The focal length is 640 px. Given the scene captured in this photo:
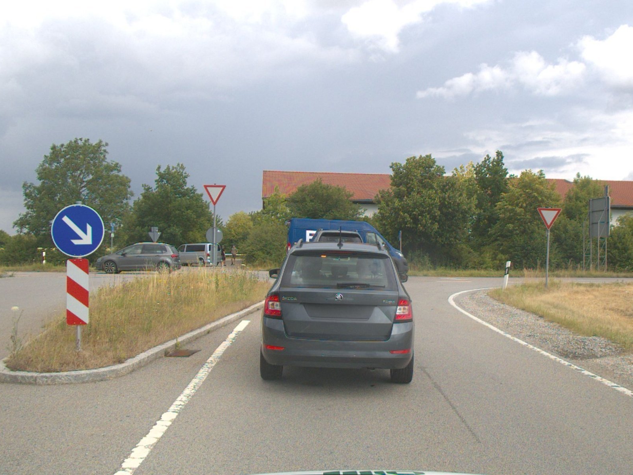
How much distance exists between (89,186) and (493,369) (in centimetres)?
4452

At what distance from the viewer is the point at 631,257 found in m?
46.7

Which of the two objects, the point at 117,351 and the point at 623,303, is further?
the point at 623,303

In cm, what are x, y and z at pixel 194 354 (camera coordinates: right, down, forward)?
(-154, 141, 815)

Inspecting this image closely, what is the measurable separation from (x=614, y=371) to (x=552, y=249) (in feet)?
133

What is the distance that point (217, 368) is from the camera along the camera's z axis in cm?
744

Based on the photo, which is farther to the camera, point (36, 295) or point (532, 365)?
point (36, 295)

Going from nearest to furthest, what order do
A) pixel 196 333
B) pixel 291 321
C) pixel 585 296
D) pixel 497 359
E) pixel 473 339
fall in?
pixel 291 321 < pixel 497 359 < pixel 196 333 < pixel 473 339 < pixel 585 296

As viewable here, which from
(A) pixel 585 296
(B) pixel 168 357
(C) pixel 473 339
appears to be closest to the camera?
(B) pixel 168 357

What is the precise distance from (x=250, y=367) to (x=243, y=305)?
17.2 ft

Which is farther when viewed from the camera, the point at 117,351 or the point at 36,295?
the point at 36,295

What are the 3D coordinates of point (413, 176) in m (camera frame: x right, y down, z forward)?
(7.06, -4.24, 46.15)

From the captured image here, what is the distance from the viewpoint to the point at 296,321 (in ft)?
20.3

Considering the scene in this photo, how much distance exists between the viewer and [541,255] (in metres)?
45.4

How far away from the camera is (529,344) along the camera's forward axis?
9796 millimetres

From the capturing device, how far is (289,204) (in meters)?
53.8

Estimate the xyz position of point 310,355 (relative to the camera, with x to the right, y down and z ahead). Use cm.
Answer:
(-5, 104, 595)

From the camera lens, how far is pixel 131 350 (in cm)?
774

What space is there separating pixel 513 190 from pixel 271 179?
30.0m

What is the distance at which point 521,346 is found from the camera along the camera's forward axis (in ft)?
31.3

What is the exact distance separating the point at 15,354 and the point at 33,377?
203 cm

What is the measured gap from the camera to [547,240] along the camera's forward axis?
151ft

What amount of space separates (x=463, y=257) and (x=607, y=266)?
34.7 feet
